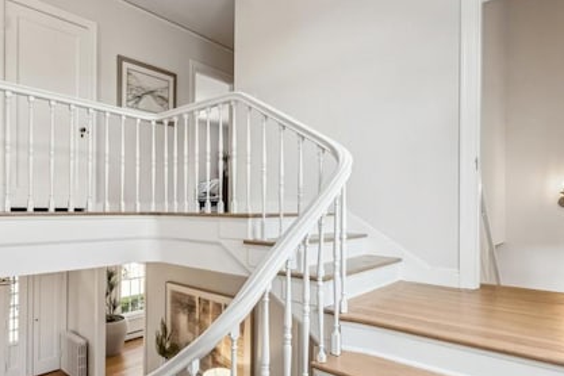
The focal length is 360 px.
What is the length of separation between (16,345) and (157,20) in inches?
183

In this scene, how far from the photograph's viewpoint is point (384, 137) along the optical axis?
303 centimetres

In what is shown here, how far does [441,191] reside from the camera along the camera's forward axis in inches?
109

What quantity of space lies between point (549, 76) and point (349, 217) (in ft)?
10.1

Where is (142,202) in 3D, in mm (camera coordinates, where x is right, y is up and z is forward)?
(-1738, -183, 4295)

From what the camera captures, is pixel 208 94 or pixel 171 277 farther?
pixel 208 94

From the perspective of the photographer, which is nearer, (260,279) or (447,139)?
(260,279)

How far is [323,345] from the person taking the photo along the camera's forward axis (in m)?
1.71

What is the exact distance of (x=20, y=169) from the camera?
319 centimetres

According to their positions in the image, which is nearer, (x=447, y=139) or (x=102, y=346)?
(x=447, y=139)

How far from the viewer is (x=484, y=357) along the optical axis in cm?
153

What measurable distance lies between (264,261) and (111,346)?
564 cm

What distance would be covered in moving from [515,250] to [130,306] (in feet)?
20.3

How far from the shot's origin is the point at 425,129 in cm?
286

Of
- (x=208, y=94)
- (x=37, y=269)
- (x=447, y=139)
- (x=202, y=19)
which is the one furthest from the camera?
(x=208, y=94)

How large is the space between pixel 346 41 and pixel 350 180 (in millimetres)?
1189

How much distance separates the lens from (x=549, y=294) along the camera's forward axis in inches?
103

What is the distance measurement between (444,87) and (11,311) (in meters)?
5.38

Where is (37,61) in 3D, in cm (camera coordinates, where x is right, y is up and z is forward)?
(-250, 128, 348)

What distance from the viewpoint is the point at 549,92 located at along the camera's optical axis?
4.51 meters

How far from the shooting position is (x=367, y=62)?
317cm

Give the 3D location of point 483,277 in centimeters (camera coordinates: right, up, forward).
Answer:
(191, -89, 378)

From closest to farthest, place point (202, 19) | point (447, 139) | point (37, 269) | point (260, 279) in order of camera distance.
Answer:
point (260, 279), point (37, 269), point (447, 139), point (202, 19)
